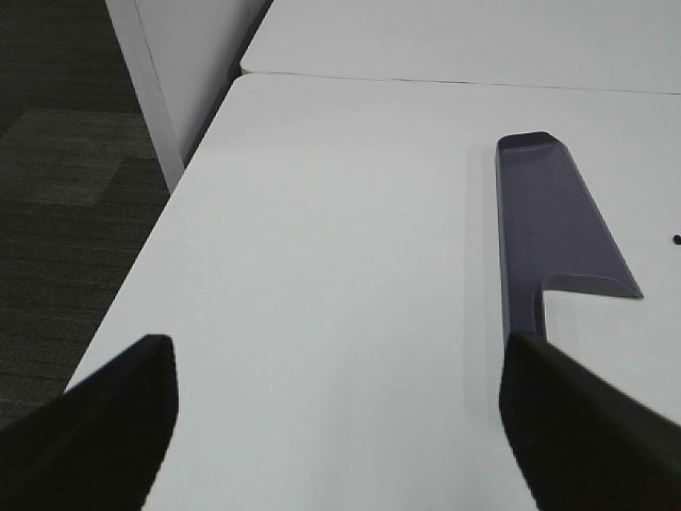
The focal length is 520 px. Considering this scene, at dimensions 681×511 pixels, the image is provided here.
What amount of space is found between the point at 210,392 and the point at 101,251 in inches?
45.45

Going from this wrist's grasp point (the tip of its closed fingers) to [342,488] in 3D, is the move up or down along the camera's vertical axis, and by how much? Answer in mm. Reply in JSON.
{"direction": "down", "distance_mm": 137}

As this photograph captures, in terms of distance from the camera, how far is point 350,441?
370 mm

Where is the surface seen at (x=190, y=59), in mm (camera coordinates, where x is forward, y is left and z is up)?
(608, 170, 199)

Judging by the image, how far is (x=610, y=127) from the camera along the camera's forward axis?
606 mm

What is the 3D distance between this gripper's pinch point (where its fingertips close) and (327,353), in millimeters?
303

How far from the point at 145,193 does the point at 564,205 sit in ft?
4.332

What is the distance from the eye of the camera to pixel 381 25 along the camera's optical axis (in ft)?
2.589

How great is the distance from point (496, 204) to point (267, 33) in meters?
0.454

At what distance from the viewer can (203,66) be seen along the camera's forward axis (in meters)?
0.653

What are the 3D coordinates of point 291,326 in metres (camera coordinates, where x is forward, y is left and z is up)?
(0.435, 0.039, -0.078)

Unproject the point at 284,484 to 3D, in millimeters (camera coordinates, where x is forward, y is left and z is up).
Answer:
(351, 36, -167)

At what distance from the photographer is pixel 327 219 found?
1.698ft

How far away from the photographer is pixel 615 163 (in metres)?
0.563

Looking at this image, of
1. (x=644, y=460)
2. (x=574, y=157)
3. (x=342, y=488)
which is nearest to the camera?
(x=644, y=460)

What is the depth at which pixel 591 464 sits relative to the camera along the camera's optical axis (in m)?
0.085

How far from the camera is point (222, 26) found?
2.347 feet

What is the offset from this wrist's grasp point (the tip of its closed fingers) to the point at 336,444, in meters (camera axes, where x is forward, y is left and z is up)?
(0.248, 0.001, -0.116)

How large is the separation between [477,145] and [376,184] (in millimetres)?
131

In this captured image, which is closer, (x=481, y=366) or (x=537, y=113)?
(x=481, y=366)

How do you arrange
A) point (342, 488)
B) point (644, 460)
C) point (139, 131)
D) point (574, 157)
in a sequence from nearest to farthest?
point (644, 460), point (342, 488), point (574, 157), point (139, 131)

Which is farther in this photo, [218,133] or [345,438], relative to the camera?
[218,133]

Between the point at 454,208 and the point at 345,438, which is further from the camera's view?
the point at 454,208

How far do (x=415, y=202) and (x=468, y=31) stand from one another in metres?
0.371

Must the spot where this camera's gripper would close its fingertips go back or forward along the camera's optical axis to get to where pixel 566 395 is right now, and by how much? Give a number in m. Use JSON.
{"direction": "back", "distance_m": 0.028}

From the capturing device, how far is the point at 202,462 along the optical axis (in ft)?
1.189

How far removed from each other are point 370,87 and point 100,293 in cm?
96.7
